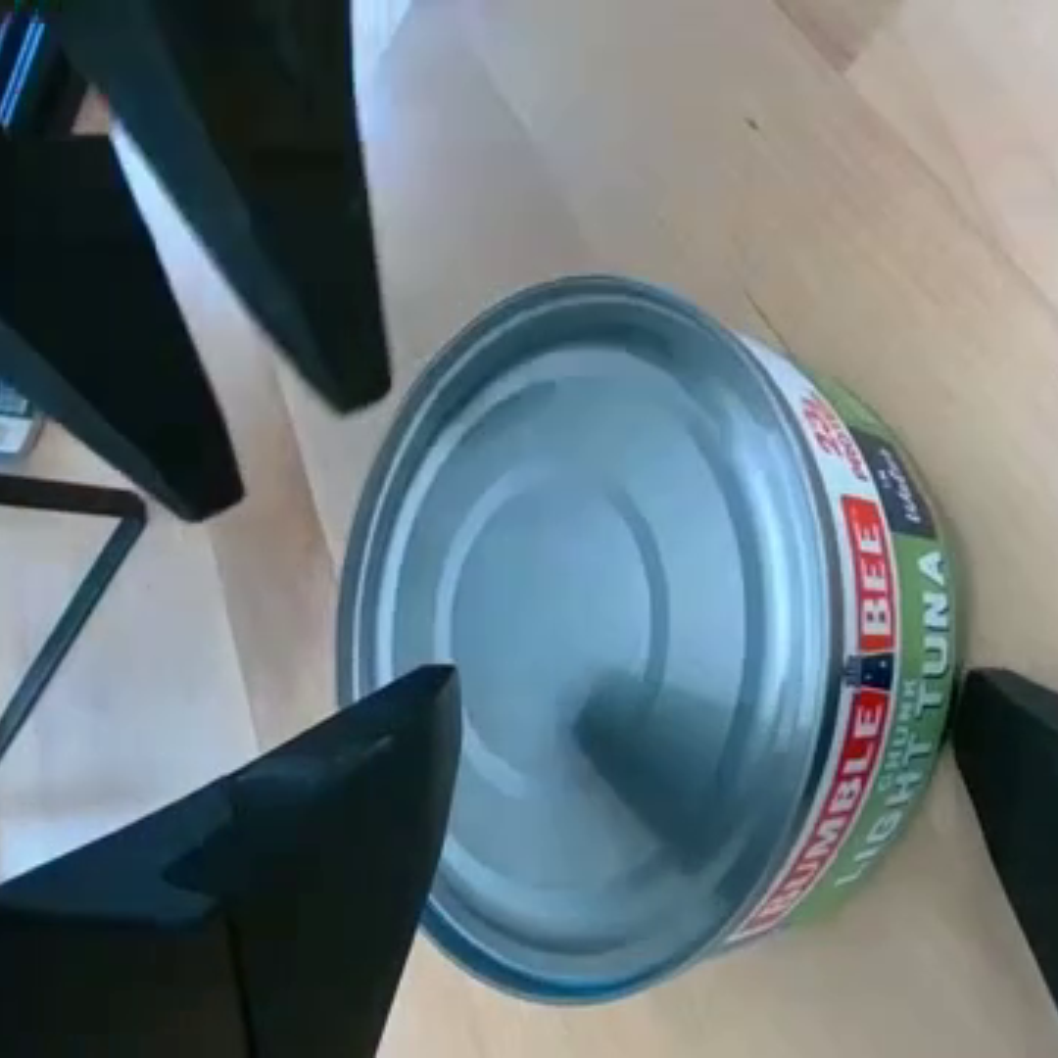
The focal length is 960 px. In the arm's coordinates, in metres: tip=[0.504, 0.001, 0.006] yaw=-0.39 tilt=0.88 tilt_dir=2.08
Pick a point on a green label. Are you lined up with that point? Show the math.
Green label: pixel (915, 662)
Spot straight below the gripper: (722, 704)
Offset right in the image ~ 0.023 m
Offset up in the image ~ 0.005 m
Image right, in the arm's axes = (cos(yaw), sin(yaw)) = (cos(-0.39), sin(-0.39)) = (0.925, -0.380)
Image up, in the arm's axes = (-sin(yaw), cos(yaw)) = (0.380, 0.925)
Move = offset right * image right + offset up * image up = 0.023 * (0.925, -0.380) + 0.005 * (0.380, 0.925) = (0.023, -0.004) m
Goal = tip + move = (0.504, 0.001) + (0.023, -0.004) = (0.527, -0.003) m
Distance to move = sqrt(0.023**2 + (-0.004)**2) = 0.023 m
Lined up (within 0.02 m)? 0.023 >= 0.02, so no
